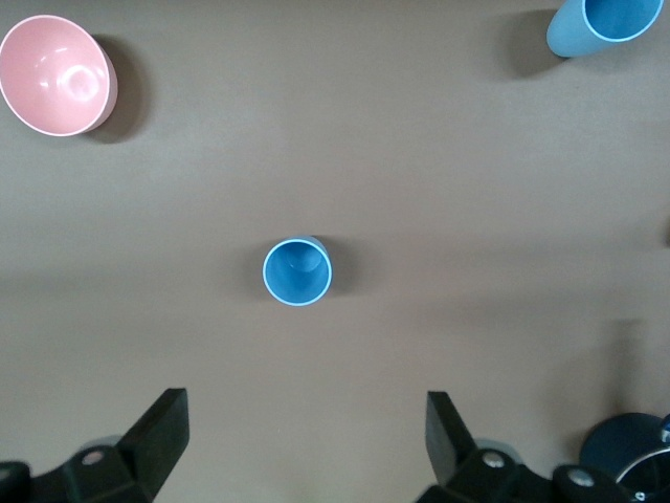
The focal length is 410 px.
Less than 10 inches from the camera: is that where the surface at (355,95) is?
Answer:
Nope
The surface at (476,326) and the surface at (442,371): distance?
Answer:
Approximately 3.3 inches
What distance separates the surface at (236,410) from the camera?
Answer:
Approximately 24.3 inches
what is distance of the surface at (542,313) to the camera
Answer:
Approximately 22.5 inches
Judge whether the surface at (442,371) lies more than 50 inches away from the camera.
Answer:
Nope
